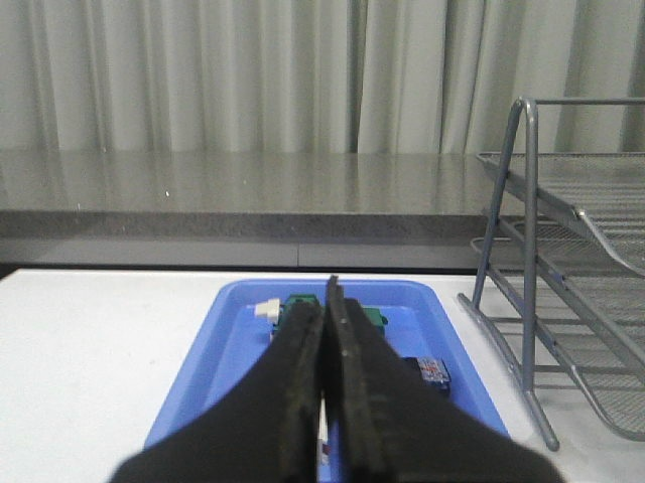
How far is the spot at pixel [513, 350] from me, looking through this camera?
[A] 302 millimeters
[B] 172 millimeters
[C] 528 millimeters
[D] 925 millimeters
C
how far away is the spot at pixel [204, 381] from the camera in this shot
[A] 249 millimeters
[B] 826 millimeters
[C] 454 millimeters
C
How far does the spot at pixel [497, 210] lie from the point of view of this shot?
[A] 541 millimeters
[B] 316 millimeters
A
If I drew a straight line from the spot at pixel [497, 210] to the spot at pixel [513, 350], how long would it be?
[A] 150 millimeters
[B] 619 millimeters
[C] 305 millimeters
A
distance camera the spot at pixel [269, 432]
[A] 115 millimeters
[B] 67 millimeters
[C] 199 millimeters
B
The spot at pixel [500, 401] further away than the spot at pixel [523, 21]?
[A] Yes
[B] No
B
